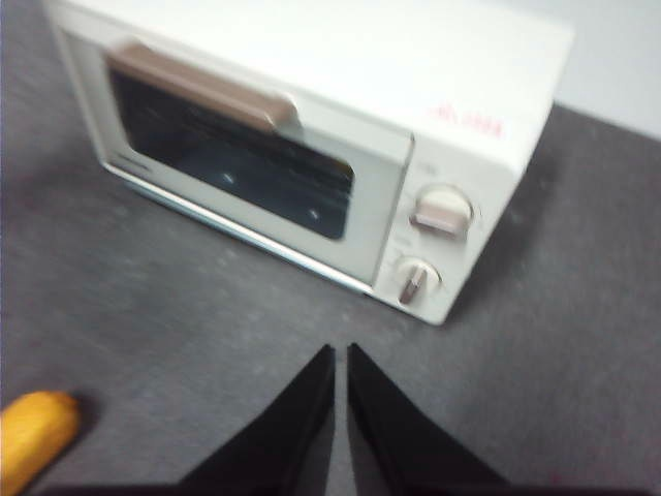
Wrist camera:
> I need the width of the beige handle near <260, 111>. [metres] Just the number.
0.021
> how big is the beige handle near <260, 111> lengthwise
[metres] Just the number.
0.132
